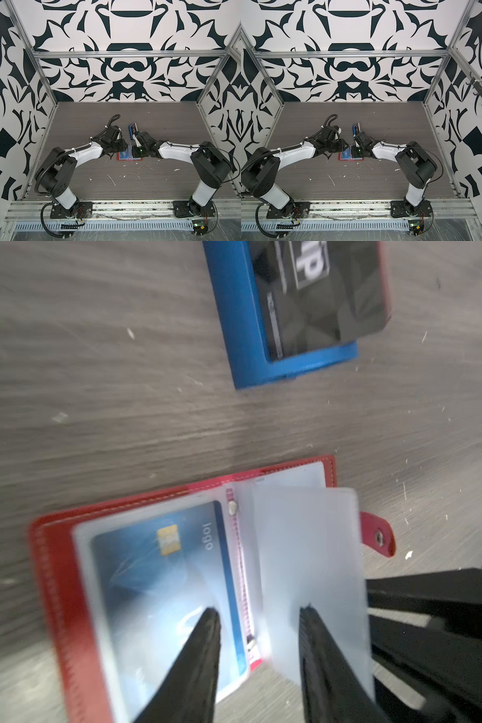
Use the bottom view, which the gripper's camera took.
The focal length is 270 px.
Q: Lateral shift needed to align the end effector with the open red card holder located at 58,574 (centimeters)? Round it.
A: left 7cm
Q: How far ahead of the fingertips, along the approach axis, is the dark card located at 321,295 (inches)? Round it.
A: approximately 3in
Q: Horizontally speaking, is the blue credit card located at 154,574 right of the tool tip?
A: nope
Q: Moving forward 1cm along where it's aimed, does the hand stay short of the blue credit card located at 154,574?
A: yep
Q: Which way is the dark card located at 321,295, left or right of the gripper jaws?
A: right
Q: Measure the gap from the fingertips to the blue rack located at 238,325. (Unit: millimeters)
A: approximately 121mm
